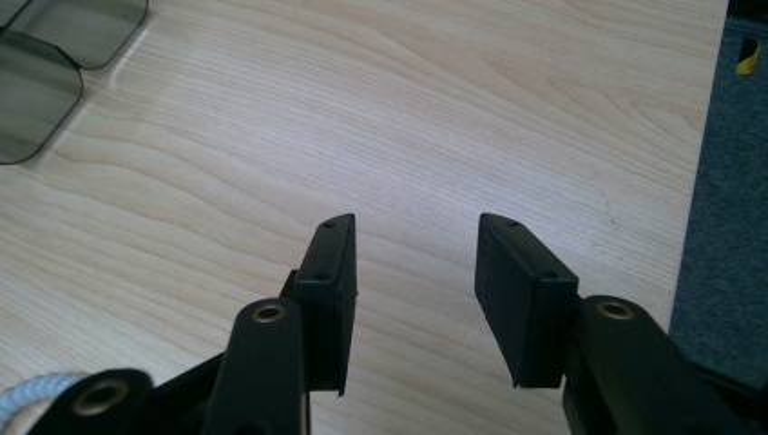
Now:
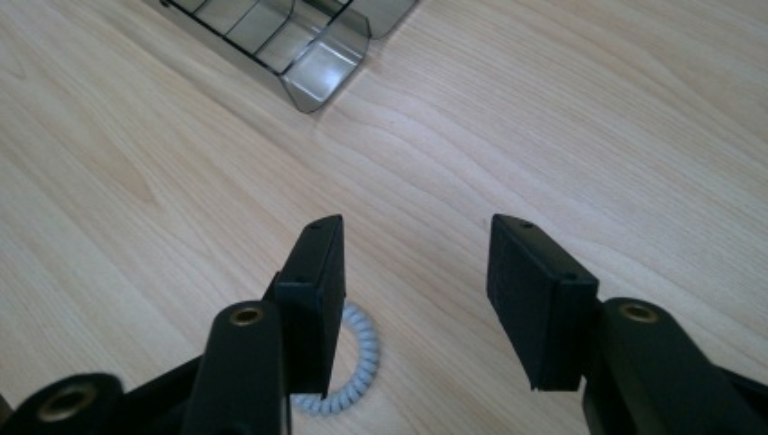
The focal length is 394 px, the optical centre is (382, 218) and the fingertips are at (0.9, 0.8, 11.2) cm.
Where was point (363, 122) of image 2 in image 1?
[87, 161]
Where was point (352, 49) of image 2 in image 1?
[66, 85]
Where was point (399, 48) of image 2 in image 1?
[126, 74]
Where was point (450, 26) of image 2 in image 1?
[179, 42]
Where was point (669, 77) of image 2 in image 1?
[398, 49]
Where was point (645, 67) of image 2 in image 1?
[375, 45]
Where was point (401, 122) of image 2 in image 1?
[130, 152]
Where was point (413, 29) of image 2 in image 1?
[140, 53]
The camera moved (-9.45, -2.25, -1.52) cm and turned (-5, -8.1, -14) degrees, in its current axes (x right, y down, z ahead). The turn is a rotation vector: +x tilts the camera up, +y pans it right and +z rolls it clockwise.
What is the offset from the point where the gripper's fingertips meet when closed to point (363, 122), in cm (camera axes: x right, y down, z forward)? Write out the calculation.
In image 1: (87, 161)
Lens distortion: small
Corrected for the turn = (87, 161) rotated by (5, 8.1, 14) degrees = (184, 73)
Shift in x = 184 − 363 = -179 px
Pixels from centre = 184 − 382 = -198 px
Depth = (focal length × move right − pixels from centre × move ahead) / shift = (394 × (-9.45) − (-198) × (-1.52)) / (-179) = (-3723.3 − 300.96) / (-179) = -4024.26 / (-179) = 22.5 cm
Right of the camera = (x − centre x) × depth / focal length = (363 − 382) × 22.5 / 394 = -1.1 cm
Down from the camera = (y − centre y) × depth / focal length = (122 − 218) × 22.5 / 394 = -5.5 cm
Offset = (right, down, depth) − fingertips = (-1.1, -5.5, 22.5) − (0.9, 0.8, 11.2) = (-2.0, -6.3, 11.3) cm
Between the fingers? no
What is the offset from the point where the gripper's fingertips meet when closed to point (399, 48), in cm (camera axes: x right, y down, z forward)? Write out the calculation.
In image 1: (126, 74)
Lens distortion: small
Corrected for the turn = (126, 74) rotated by (5, 8.1, 14) degrees = (234, -4)
Shift in x = 234 − 399 = -165 px
Pixels from centre = 234 − 382 = -148 px
Depth = (focal length × move right − pixels from centre × move ahead) / shift = (394 × (-9.45) − (-148) × (-1.52)) / (-165) = (-3723.3 − 224.96) / (-165) = -3948.26 / (-165) = 23.9 cm
Right of the camera = (x − centre x) × depth / focal length = (399 − 382) × 23.9 / 394 = 1.0 cm
Down from the camera = (y − centre y) × depth / focal length = (48 − 218) × 23.9 / 394 = -10.3 cm
Offset = (right, down, depth) − fingertips = (1.0, -10.3, 23.9) − (0.9, 0.8, 11.2) = (0.1, -11.1, 12.7) cm
Between the fingers? no
